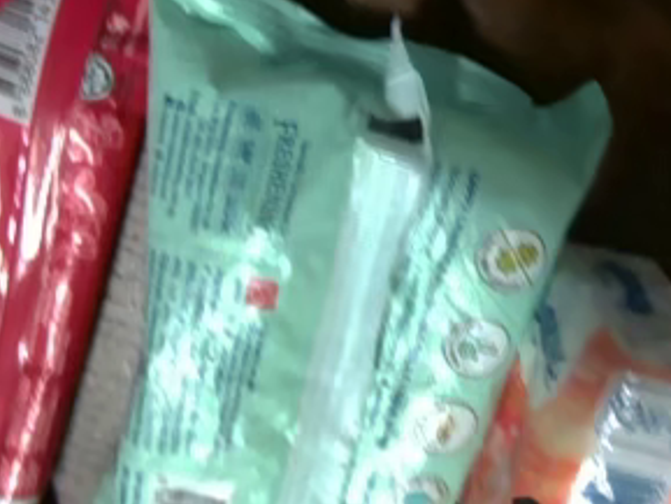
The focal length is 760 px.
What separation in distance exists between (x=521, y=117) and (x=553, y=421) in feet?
0.179

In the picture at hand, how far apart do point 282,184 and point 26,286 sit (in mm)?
62

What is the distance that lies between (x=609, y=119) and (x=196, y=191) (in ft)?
0.239

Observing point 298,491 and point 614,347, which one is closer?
point 614,347

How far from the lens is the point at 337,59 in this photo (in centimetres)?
13.3

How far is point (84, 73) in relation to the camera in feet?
0.473

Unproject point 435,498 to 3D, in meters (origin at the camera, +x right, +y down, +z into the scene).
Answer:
(0.021, 0.051, 0.152)

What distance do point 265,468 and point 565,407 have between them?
62 mm

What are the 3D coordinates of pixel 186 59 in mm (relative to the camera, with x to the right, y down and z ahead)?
(-23, -31, 128)

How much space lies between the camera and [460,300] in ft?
0.439

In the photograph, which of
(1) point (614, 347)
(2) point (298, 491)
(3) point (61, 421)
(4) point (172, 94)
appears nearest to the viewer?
(1) point (614, 347)

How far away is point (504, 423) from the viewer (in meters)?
0.139

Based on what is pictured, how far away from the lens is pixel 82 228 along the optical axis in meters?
0.156

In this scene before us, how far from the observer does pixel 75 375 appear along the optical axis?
17.2cm

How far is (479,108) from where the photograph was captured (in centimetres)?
13.2

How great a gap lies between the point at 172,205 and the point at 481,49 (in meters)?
0.062

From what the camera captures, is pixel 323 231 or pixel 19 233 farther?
pixel 19 233

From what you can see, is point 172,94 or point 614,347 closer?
point 614,347

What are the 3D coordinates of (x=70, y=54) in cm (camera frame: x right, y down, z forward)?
(-4.5, -3.4, 14.3)

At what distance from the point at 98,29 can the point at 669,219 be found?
113 mm

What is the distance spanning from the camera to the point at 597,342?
112mm

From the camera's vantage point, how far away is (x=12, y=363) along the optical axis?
0.167 m

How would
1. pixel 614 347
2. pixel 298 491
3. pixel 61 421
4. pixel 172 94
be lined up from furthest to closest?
pixel 61 421 > pixel 298 491 > pixel 172 94 > pixel 614 347
